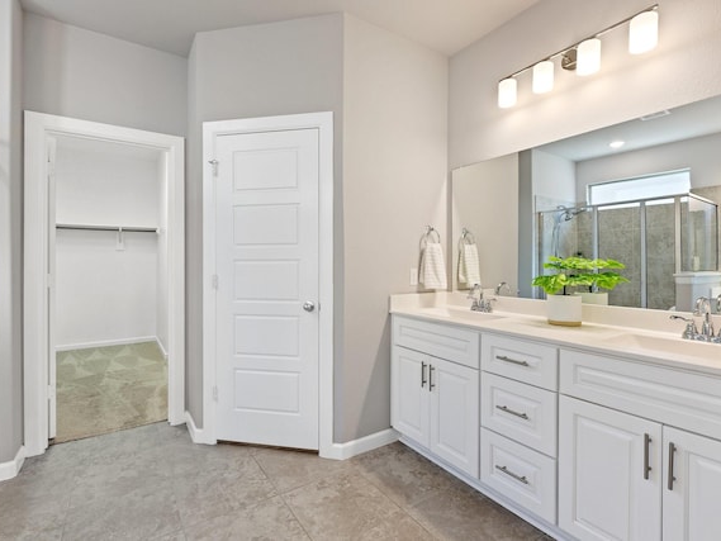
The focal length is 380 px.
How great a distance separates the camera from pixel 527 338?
5.52 ft

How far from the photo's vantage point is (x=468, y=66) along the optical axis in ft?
8.77

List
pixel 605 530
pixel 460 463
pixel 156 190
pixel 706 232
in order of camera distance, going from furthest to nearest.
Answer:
1. pixel 156 190
2. pixel 460 463
3. pixel 706 232
4. pixel 605 530

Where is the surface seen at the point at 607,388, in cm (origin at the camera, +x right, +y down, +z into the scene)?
(92, 44, 142)

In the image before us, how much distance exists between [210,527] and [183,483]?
452 millimetres

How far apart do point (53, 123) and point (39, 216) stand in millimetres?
597

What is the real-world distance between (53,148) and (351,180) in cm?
201

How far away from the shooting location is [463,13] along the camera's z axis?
7.60 ft

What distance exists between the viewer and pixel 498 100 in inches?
95.8

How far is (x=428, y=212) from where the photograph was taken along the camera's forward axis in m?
2.73

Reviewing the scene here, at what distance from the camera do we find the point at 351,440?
2.40 m

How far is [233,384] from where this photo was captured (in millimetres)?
2503

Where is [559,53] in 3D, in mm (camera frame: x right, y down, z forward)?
(1084, -1182, 2082)

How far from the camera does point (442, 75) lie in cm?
280

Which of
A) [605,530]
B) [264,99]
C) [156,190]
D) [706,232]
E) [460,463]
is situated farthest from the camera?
[156,190]

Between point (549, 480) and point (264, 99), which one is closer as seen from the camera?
point (549, 480)

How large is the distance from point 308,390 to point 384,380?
1.66 ft

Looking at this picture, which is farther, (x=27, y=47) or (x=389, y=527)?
(x=27, y=47)

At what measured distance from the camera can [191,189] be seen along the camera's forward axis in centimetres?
271

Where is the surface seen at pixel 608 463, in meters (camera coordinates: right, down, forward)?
(0.91, 0.71, 1.40)

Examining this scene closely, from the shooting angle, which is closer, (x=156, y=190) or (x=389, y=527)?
(x=389, y=527)

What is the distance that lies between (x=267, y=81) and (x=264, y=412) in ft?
6.99

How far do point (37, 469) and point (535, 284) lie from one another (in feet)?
10.1
